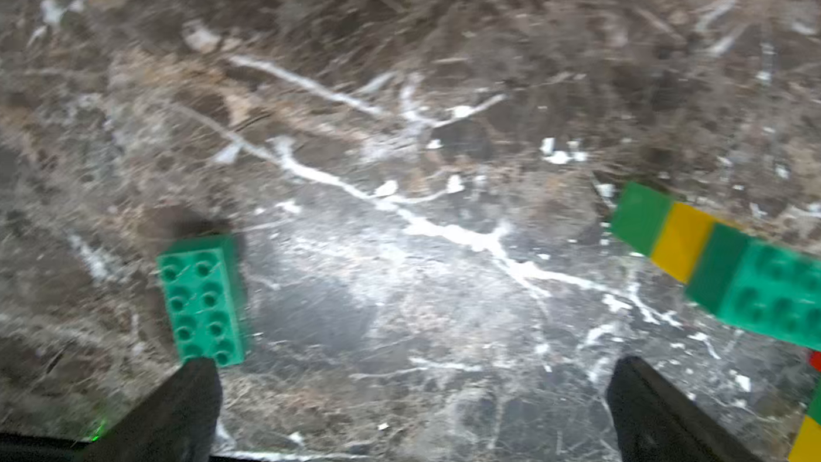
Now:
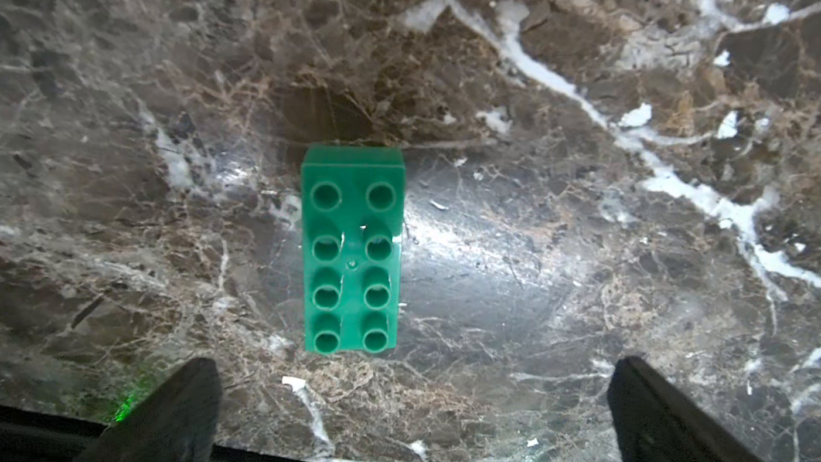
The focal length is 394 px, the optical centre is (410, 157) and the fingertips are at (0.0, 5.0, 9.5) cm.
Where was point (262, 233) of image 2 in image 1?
[155, 298]
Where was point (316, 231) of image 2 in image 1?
[171, 294]
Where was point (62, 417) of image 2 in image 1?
[46, 437]
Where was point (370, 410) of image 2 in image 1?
[254, 412]
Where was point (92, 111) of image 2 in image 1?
[42, 240]
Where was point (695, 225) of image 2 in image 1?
[455, 252]
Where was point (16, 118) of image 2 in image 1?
[0, 251]
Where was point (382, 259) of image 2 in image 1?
[214, 306]
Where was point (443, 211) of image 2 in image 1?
[271, 268]
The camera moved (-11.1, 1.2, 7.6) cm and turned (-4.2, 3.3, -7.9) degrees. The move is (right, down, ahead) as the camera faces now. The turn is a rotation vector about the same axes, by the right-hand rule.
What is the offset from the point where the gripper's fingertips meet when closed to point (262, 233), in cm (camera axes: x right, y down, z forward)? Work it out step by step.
In image 1: (155, 298)
Lens distortion: small
Without the rotation = (155, 298) rotated by (4.2, -3.3, 7.9) degrees = (112, 233)
Shift in x = 112 − 262 = -150 px
Pixels from centre = 112 − 410 = -298 px
Depth = (focal length × move right − pixels from centre × move ahead) / shift = (394 × (-11.1) − (-298) × 7.6) / (-150) = (-4373.4 − (-2264.8)) / (-150) = -2108.6 / (-150) = 14.1 cm
Right of the camera ≈ -5.3 cm
Down from the camera ≈ 2.5 cm
Offset = (right, down, depth) − fingertips = (-5.3, 2.5, 14.1) − (0.0, 5.0, 9.5) = (-5.3, -2.5, 4.6) cm
Would the fingertips close on that exact spot? no
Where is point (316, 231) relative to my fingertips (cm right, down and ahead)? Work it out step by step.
In image 1: (171, 294)
Lens distortion: small
Without the rotation = (171, 294) rotated by (4.2, -3.3, 7.9) degrees = (129, 231)
Shift in x = 129 − 316 = -187 px
Pixels from centre = 129 − 410 = -281 px
Depth = (focal length × move right − pixels from centre × move ahead) / shift = (394 × (-11.1) − (-281) × 7.6) / (-187) = (-4373.4 − (-2135.6)) / (-187) = -2237.8 / (-187) = 12.0 cm
Right of the camera = (x − centre x) × depth / focal length = (316 − 410) × 12.0 / 394 = -2.9 cm
Down from the camera = (y − centre y) × depth / focal length = (231 − 157) × 12.0 / 394 = 2.3 cm
Offset = (right, down, depth) − fingertips = (-2.9, 2.3, 12.0) − (0.0, 5.0, 9.5) = (-2.9, -2.7, 2.5) cm
Would the fingertips close on that exact spot? no
